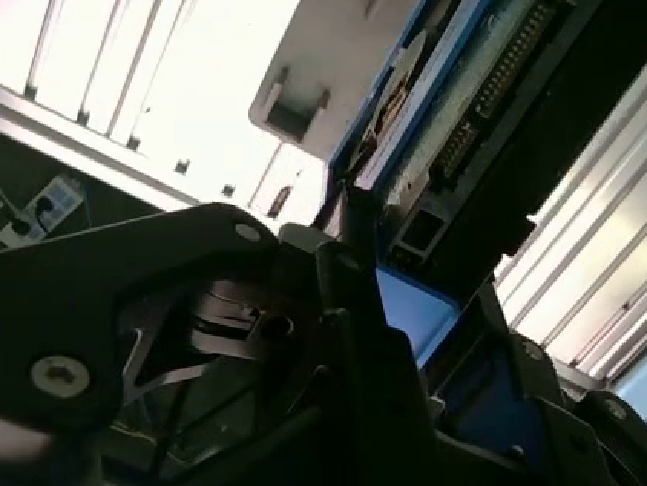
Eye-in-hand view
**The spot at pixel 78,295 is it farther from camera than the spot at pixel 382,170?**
no

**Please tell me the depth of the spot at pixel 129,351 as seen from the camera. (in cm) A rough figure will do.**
9 cm

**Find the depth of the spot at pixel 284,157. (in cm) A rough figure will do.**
49 cm

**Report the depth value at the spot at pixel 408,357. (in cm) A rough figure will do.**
9 cm

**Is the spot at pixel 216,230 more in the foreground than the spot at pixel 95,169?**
yes

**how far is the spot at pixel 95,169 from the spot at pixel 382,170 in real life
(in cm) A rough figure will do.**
40 cm

